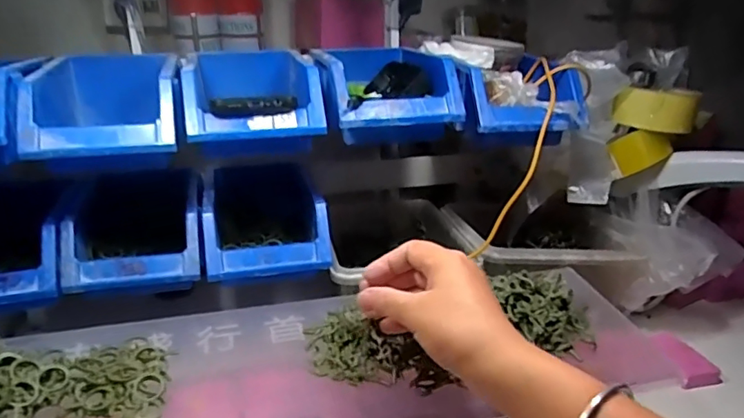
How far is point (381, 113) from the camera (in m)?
0.529
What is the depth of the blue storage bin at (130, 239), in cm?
54.9
